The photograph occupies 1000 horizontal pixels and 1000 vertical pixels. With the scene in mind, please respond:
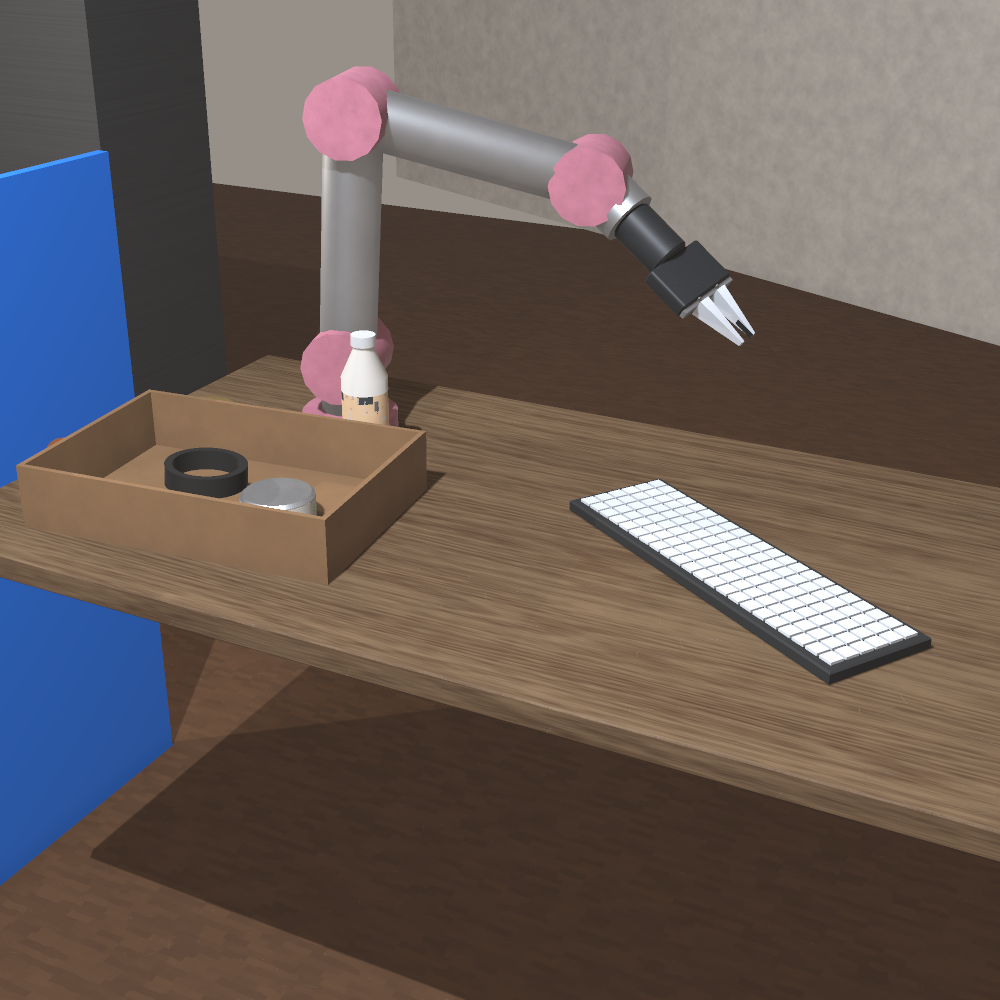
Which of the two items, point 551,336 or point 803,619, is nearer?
point 803,619

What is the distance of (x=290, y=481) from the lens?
159.3 cm

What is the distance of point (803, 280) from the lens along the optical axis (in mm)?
5305

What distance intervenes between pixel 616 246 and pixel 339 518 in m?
4.63

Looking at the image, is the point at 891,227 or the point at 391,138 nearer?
the point at 391,138

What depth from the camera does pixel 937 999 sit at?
2.01 meters

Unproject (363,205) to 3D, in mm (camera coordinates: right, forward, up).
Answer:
(-164, 1674, 354)

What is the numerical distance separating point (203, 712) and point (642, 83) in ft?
12.61

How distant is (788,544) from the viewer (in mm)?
1542

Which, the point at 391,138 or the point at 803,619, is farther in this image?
the point at 391,138

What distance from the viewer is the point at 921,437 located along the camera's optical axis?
156.49 inches

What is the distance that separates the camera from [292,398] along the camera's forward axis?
1.94 metres

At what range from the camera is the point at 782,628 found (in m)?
1.34

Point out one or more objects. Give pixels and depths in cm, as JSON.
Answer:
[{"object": "keyboard", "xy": [752, 581], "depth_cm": 142.6}]

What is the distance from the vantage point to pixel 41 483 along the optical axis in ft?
5.03

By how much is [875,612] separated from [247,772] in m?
1.45

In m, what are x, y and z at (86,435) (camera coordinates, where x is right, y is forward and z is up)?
(-0.486, 1.638, 0.076)

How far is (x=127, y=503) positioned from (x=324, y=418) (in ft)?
0.91
